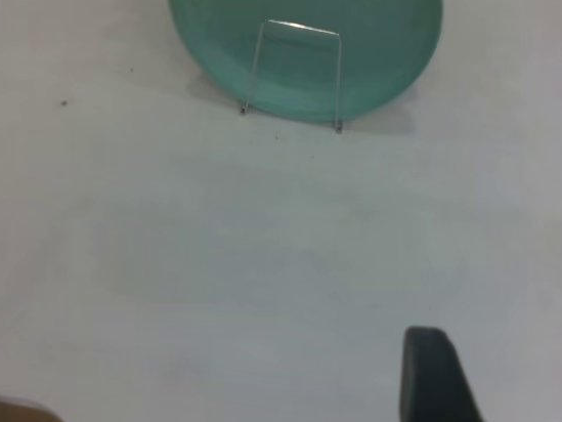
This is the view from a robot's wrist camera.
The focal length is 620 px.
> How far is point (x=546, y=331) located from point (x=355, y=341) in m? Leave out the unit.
0.139
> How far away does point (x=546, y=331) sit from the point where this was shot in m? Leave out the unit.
0.452
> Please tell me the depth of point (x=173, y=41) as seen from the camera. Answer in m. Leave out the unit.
0.583
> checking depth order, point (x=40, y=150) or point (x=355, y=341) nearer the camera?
point (x=355, y=341)
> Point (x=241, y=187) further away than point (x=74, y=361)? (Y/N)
Y
